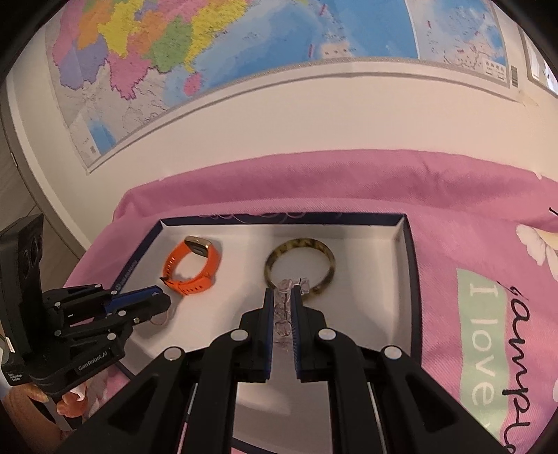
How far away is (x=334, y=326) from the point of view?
142 millimetres

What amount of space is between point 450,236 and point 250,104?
0.27 metres

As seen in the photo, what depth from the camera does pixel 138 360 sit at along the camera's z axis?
153mm

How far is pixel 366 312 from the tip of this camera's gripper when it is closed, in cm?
6.5

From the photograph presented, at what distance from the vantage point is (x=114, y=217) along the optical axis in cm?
45.4

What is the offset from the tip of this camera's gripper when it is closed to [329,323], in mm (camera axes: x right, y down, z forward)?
(35, 23, 15)

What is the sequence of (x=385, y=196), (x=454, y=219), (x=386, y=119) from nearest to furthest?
(x=454, y=219) → (x=386, y=119) → (x=385, y=196)

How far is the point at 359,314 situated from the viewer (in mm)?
143

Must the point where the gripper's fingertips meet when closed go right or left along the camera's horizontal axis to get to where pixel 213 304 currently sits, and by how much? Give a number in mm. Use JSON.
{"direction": "left", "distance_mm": 62}

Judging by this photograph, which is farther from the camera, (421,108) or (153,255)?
(153,255)

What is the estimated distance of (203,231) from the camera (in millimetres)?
249

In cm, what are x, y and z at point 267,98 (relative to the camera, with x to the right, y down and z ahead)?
(-1.6, -17.3, 21.6)

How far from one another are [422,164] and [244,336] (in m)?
0.25

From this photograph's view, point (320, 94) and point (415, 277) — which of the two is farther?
point (320, 94)

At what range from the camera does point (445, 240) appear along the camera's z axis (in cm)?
15.3

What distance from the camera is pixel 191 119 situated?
259 millimetres

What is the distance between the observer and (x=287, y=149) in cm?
26.3

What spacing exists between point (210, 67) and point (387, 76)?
21.1 centimetres

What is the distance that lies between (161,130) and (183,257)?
0.742 ft

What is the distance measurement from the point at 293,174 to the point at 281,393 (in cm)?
23.6

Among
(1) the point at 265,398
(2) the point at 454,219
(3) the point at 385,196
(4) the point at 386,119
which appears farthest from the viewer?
(3) the point at 385,196

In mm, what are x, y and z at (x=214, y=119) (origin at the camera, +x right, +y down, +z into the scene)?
(-92, -170, 253)

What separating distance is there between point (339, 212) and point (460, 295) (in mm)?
128

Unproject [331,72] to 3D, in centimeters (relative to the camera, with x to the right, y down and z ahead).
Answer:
(5.6, -18.3, 17.3)

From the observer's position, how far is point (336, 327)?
0.14 m

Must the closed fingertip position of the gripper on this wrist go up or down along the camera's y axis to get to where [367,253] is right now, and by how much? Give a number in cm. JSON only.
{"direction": "up", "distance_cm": 2.6}

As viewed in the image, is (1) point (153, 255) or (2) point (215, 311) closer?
(2) point (215, 311)
